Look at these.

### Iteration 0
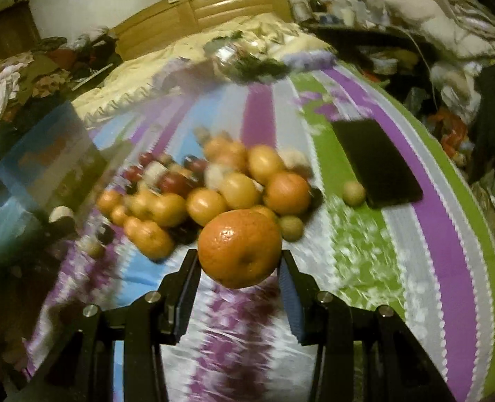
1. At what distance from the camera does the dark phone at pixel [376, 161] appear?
It's roughly 22.8cm from the lens.

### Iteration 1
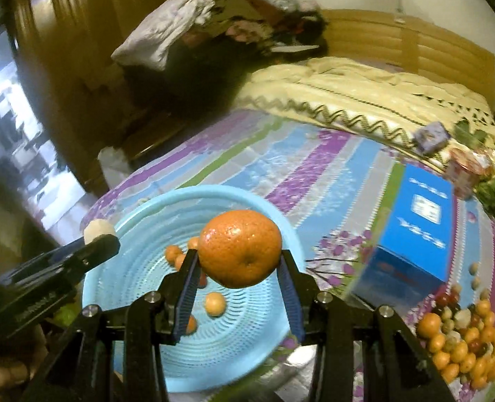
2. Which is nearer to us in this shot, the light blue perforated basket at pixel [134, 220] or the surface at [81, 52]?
It's the light blue perforated basket at pixel [134, 220].
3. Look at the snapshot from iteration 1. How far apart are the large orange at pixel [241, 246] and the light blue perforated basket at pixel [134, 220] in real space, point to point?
Roughly 34.3cm in a straight line.
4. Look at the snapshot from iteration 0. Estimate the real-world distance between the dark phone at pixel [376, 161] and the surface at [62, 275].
Approximately 48.2cm.
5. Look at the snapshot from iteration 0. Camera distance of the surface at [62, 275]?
Looks like 23.0cm.
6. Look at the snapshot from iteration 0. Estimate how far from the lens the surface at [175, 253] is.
Its depth is about 22.6cm.
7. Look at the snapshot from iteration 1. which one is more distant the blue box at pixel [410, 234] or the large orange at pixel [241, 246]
It's the blue box.
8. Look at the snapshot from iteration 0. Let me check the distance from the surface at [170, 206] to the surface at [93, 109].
I get 84.9cm.
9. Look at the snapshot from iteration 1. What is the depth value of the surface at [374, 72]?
The surface at [374, 72] sits about 88.8cm away.
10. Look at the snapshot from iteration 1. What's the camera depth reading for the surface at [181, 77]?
I'd estimate 100.4cm.
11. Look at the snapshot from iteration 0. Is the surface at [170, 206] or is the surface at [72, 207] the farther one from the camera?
My answer is the surface at [72, 207].
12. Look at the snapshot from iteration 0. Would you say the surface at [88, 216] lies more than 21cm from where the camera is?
Yes.
